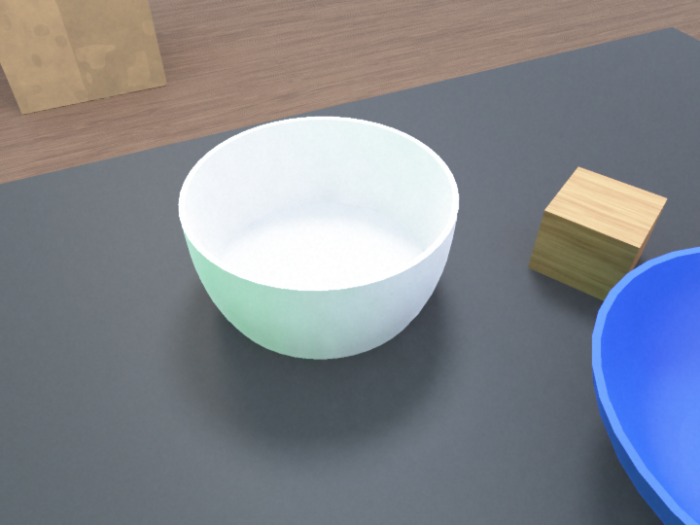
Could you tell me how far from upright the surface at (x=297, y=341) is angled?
12°
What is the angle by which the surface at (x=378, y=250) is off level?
0°
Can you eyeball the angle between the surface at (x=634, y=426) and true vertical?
50°
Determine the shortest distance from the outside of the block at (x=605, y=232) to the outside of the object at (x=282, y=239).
0.045 m
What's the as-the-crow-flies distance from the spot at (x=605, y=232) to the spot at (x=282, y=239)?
0.158 m
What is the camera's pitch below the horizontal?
44°
